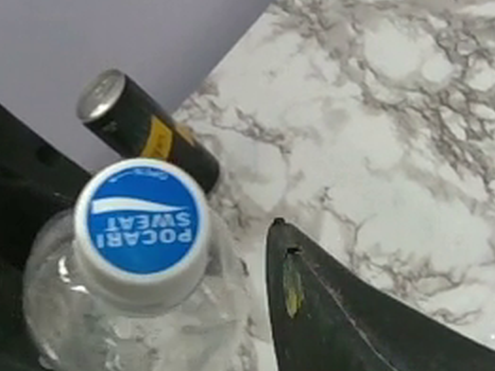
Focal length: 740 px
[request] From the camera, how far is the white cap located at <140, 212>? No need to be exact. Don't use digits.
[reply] Seven inches.
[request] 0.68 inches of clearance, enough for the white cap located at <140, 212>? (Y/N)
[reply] N.
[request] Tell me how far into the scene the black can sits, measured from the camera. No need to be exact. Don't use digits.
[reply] Twenty-four inches.
